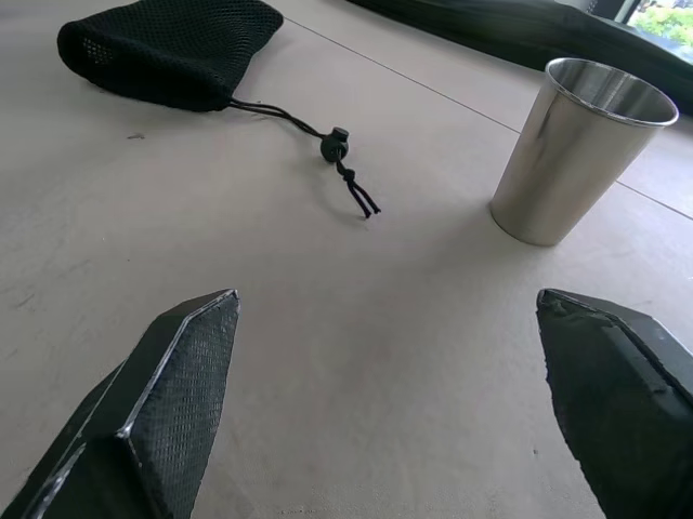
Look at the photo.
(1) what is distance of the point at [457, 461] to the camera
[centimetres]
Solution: 14.4 cm
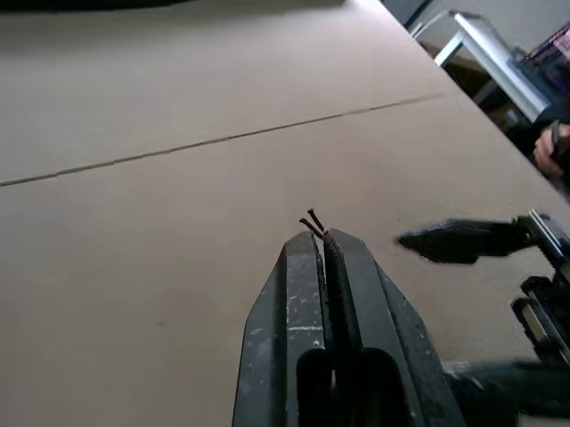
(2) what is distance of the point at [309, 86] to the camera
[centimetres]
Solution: 31.2 cm
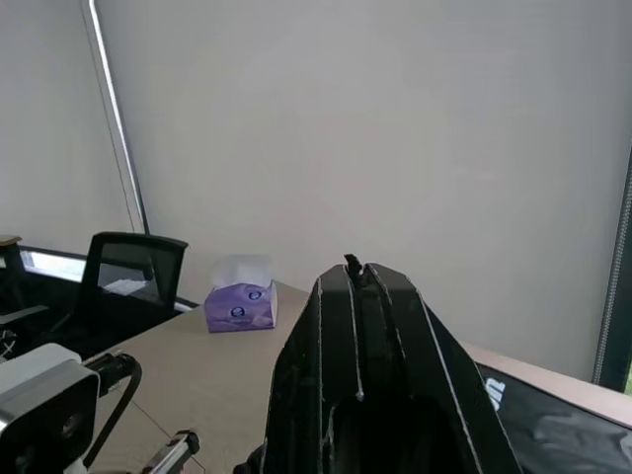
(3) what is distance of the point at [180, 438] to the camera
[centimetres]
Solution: 20.8 cm
